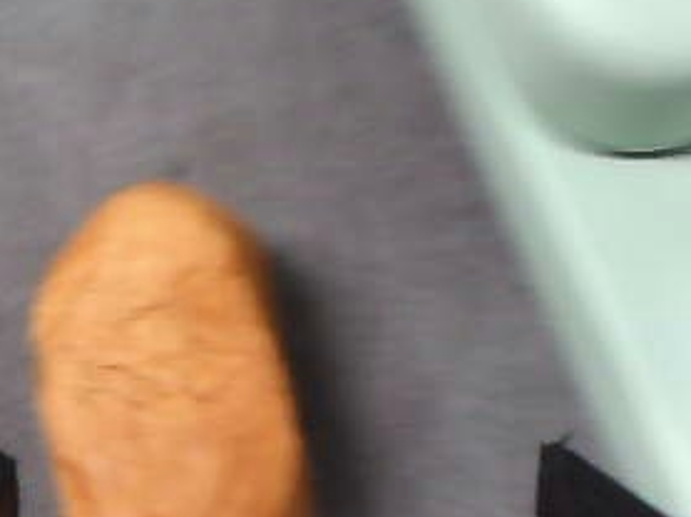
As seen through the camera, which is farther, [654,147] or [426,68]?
[426,68]

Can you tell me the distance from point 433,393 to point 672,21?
0.337ft

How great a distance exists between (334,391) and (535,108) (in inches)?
3.24

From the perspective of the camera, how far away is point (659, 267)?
0.707 feet

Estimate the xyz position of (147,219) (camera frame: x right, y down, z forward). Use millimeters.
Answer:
(-40, -8, 226)

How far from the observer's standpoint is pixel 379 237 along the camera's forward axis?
27.4 cm

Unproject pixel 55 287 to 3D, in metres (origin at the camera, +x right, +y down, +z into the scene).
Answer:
(-0.059, 0.006, 0.225)

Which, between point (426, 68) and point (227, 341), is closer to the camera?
point (227, 341)

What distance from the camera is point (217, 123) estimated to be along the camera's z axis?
0.281 meters

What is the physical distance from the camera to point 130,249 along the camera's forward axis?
8.81 inches

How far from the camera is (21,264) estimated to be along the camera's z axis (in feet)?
0.864

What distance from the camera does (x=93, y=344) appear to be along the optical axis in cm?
21.8

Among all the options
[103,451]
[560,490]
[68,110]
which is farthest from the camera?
[68,110]

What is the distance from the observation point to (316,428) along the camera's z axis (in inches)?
10.13

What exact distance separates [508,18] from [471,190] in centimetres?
7.3

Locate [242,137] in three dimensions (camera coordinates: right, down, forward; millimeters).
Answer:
(-26, -30, 280)

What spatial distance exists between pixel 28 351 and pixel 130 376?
0.169 feet

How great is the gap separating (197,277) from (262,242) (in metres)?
0.050

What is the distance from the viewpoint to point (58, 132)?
0.906 feet

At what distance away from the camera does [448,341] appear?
0.874ft

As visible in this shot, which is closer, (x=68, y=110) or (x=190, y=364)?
(x=190, y=364)

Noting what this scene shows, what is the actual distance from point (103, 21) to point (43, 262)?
2.69 inches

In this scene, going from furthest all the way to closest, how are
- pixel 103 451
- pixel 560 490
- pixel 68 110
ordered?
1. pixel 68 110
2. pixel 103 451
3. pixel 560 490
